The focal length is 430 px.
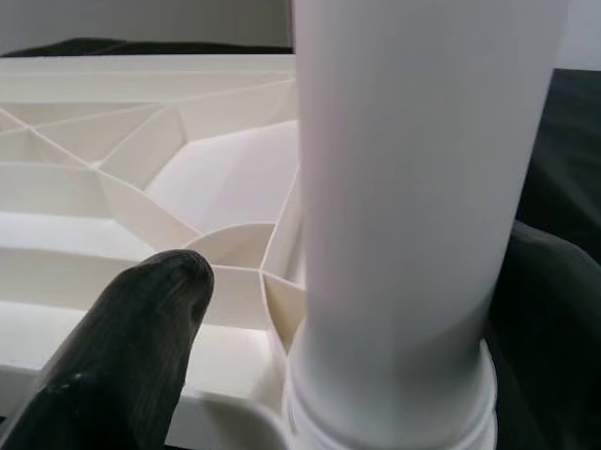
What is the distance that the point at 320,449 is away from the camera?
0.082 meters

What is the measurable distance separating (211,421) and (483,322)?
0.226 feet

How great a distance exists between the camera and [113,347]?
0.198 ft

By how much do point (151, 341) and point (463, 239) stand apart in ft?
0.161

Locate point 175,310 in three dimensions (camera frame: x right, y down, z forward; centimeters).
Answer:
(-2.2, 1.5, 7.6)

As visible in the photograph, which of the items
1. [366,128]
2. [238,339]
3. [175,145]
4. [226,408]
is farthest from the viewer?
[175,145]

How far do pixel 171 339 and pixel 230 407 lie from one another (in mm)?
39

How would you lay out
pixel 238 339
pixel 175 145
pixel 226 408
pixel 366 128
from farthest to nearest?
pixel 175 145 > pixel 238 339 > pixel 226 408 > pixel 366 128

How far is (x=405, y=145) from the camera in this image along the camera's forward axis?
54mm

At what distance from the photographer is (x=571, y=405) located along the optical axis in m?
0.063

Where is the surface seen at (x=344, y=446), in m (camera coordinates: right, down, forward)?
(0.008, 0.041, 0.080)

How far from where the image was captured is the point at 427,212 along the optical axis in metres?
0.058

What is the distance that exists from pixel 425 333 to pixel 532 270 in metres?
0.020

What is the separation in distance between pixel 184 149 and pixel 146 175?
42mm

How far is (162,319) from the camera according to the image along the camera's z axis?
7.1cm

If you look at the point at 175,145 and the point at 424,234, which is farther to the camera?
the point at 175,145

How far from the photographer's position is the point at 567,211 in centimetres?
24.6

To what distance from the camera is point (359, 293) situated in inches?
2.62

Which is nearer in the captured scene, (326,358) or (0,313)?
(326,358)

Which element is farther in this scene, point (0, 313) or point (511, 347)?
point (0, 313)

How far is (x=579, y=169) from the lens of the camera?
0.930 ft

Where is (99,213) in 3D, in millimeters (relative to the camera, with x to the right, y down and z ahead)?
(-99, -6, 210)
